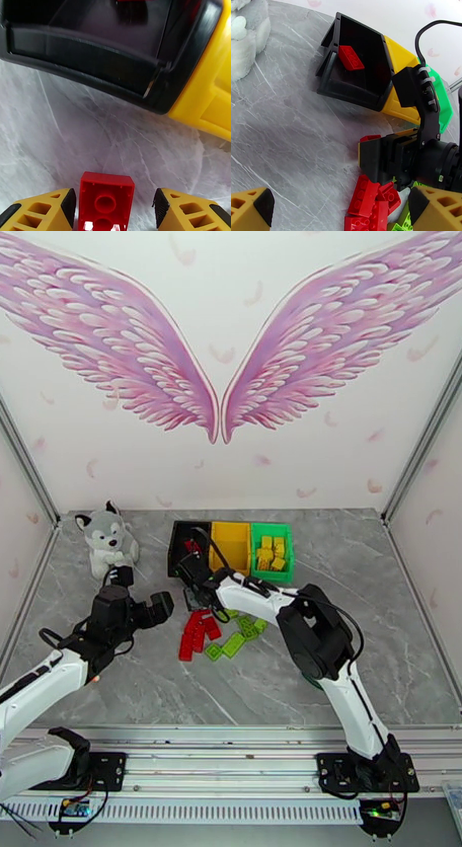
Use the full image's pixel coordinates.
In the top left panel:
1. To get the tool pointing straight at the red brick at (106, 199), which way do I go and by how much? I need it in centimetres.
Left by 0.7 cm; down by 0.1 cm.
